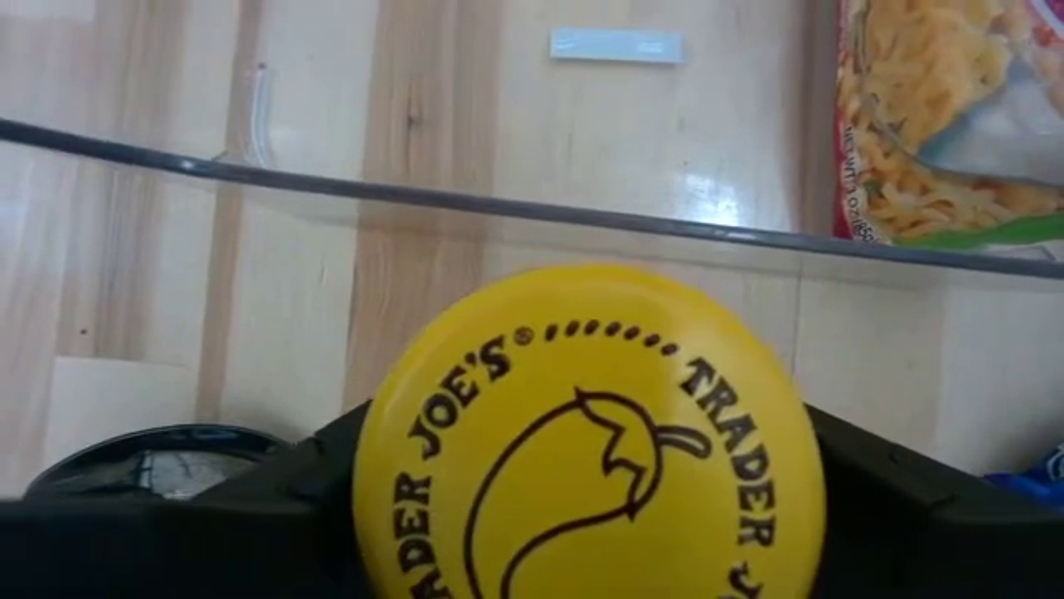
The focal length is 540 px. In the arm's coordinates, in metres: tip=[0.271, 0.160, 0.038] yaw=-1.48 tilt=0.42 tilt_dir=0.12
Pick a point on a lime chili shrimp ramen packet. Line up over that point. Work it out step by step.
Lime chili shrimp ramen packet: at (951, 64)
Going straight down, the gripper lands at: (583, 392)
Gap right in the image ~ 0.082 m
Gap up in the image ~ 0.071 m
Image right, in the arm's axes = (cos(yaw), sin(yaw)) = (cos(-1.48), sin(-1.48)) = (0.091, -0.996)
Image up, in the arm's axes = (-sin(yaw), cos(yaw)) = (0.996, 0.091)
Move = gap right * image right + gap up * image up = 0.082 * (0.091, -0.996) + 0.071 * (0.996, 0.091) = (0.078, -0.075) m
Goal = tip + move = (0.271, 0.160) + (0.078, -0.075) = (0.349, 0.085) m
Distance to move = sqrt(0.078**2 + (-0.075)**2) = 0.108 m
Already lined up (within 0.02 m)? 0.108 >= 0.02, so no
